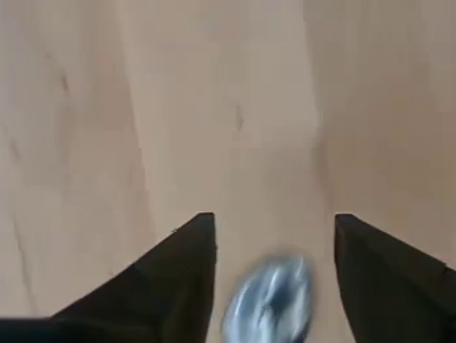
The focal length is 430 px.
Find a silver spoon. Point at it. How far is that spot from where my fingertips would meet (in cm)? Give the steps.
Where the fingertips would meet: at (283, 231), depth ~ 11.0 cm
Silver spoon: at (270, 306), depth ~ 20.8 cm
Ahead = object depth - fingertip depth = 20.8 - 11.0 = 9.8 cm
Right of the fingertips ~ 0.3 cm
Down from the fingertips ~ 5.4 cm
Straight-line distance = sqrt(ahead**2 + right**2 + down**2) = sqrt(9.8**2 + 0.3**2 + 5.4**2) = 11.2 cm
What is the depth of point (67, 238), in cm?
24.5
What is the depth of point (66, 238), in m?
0.245
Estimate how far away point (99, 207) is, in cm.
23.7
